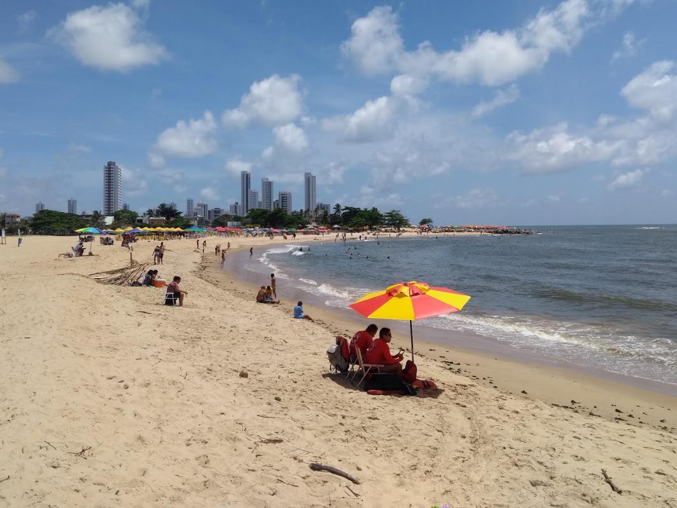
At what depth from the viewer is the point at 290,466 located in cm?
410

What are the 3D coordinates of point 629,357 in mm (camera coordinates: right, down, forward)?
(7118, 2522, 10365)

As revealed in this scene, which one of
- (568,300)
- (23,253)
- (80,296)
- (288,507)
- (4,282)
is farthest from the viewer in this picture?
(23,253)

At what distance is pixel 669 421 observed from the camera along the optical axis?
666cm

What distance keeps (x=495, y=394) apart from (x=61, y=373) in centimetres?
639

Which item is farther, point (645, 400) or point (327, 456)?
point (645, 400)

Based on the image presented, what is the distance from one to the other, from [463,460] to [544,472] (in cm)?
82

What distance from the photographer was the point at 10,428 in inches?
153

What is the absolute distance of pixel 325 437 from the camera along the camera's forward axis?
15.9 feet

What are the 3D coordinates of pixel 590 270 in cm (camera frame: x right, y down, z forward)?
(1747, 113, 2943)

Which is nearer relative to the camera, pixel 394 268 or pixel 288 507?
pixel 288 507

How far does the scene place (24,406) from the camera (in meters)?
4.32

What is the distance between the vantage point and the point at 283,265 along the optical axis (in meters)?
35.6

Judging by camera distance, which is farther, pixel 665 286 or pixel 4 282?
pixel 665 286

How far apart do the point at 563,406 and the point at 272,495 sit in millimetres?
5509

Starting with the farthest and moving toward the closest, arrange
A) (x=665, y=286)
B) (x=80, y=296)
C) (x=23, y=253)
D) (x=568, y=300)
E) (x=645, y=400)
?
(x=23, y=253) > (x=665, y=286) > (x=568, y=300) > (x=80, y=296) > (x=645, y=400)

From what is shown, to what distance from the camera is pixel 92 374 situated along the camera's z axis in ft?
17.9

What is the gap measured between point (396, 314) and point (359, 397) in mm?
1343

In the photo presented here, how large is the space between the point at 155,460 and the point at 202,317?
734 centimetres

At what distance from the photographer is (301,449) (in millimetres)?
4453

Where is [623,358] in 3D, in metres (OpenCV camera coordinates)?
(6.90, 2.53, 10.27)

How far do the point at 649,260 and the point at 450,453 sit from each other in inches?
1564

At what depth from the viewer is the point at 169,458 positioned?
3957mm
